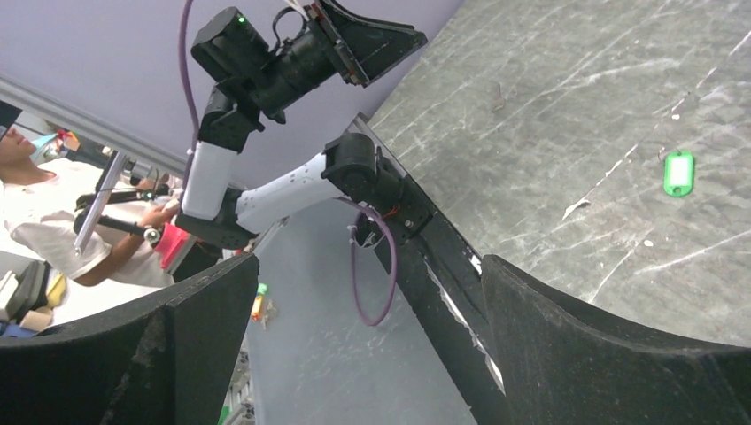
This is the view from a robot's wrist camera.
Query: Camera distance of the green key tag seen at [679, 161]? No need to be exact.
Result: approx. 0.38m
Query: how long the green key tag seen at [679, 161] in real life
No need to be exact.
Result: approx. 0.05m
